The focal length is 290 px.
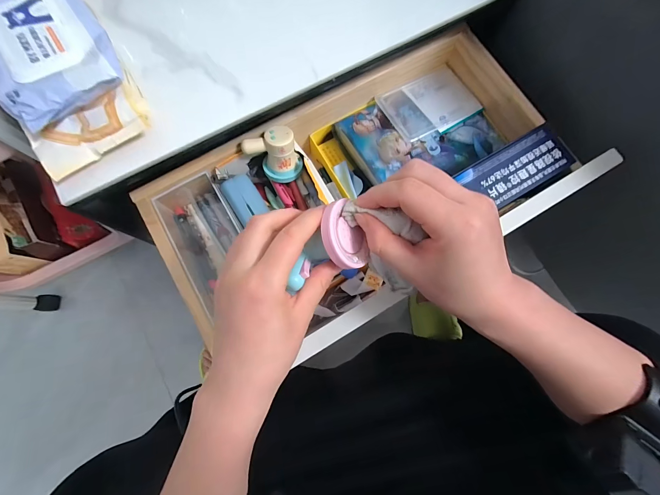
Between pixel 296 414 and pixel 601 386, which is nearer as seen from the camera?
pixel 601 386

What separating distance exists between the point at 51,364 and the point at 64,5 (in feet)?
2.503

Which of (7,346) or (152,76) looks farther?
(7,346)

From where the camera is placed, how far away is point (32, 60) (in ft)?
0.827

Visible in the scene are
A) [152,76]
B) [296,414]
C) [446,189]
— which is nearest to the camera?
[446,189]

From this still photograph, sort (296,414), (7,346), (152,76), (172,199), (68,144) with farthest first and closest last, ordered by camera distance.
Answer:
(7,346) → (296,414) → (172,199) → (152,76) → (68,144)

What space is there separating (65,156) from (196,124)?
0.385ft

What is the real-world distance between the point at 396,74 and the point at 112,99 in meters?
0.339

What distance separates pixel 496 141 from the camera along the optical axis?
1.337 feet

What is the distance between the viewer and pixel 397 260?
0.644ft

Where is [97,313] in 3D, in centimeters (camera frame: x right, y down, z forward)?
(-56.4, 16.0, 71.4)

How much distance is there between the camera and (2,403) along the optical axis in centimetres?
66.1

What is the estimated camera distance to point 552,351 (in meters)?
0.191

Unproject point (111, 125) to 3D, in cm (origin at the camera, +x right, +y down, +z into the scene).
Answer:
(-19.7, -11.0, 26.5)

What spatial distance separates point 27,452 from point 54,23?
83.1 cm

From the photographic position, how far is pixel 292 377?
1.563ft

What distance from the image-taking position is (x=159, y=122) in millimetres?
301

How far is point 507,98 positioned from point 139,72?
0.434m

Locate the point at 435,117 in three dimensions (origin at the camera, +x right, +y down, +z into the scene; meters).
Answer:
(0.147, -0.181, 0.409)

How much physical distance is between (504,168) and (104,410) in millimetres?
896

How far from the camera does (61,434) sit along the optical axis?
63.2 cm

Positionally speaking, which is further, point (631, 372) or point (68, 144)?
point (68, 144)

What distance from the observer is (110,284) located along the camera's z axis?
2.347 ft
